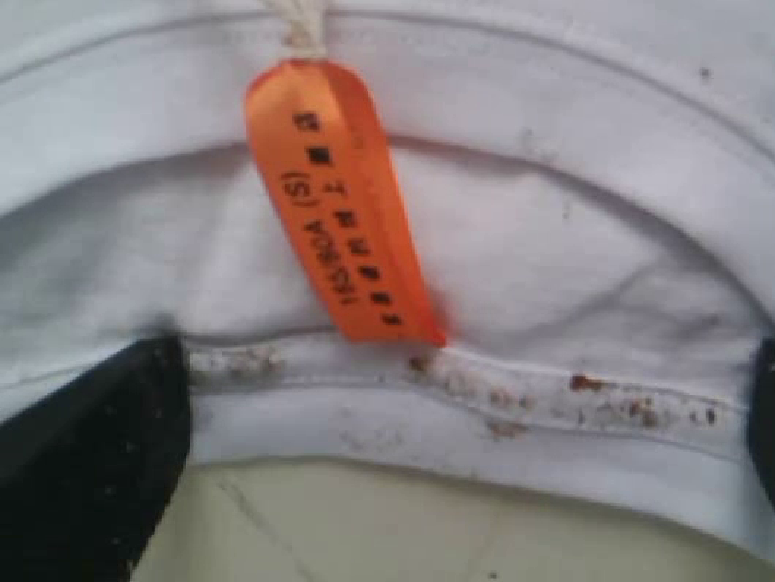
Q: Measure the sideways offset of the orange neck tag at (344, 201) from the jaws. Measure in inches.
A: Left 0.7 inches.
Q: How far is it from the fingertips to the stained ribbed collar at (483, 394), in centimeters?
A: 0.3 centimeters.
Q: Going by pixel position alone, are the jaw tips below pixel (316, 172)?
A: Yes.
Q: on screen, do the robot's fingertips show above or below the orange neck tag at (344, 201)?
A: Below.
